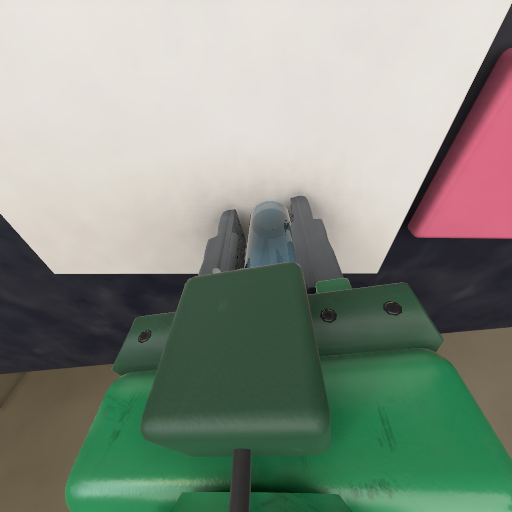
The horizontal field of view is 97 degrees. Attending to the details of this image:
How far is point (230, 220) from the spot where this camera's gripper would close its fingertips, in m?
0.028

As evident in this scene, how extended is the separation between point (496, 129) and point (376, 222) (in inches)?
2.73

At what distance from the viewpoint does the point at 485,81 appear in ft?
0.363

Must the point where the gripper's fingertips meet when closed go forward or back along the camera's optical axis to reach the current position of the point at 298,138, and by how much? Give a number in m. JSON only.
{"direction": "back", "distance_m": 0.035}

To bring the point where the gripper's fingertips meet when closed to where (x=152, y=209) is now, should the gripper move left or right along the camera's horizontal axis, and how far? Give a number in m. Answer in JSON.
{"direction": "left", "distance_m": 0.077}

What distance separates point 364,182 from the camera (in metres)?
0.137

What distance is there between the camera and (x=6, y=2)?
0.089 meters

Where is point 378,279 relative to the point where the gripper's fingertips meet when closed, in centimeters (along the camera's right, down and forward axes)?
(10.6, 4.6, 5.2)

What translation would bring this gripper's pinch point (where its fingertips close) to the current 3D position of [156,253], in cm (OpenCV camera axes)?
(-8.6, 2.3, 2.2)

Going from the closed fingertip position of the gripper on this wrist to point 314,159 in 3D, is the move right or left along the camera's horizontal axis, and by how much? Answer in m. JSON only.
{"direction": "right", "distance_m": 0.026}

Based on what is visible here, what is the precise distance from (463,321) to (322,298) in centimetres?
28.6

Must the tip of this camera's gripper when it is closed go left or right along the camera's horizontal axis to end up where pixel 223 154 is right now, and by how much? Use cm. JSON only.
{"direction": "left", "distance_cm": 2.6}

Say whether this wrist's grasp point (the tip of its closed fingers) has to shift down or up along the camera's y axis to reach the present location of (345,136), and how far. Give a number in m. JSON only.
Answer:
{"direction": "up", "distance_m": 0.039}

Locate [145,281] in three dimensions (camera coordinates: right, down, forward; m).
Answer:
(-0.106, 0.024, 0.215)

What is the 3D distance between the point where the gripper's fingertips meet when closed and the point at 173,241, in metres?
0.072

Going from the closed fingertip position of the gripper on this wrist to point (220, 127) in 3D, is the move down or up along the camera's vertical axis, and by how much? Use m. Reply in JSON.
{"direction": "up", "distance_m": 0.043}

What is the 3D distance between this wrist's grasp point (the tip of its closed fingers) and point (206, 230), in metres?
0.044

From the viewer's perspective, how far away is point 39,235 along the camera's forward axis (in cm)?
16.8

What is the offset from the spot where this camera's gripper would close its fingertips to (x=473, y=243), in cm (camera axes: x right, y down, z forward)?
(16.5, 1.5, 2.2)

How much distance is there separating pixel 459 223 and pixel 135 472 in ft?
0.660
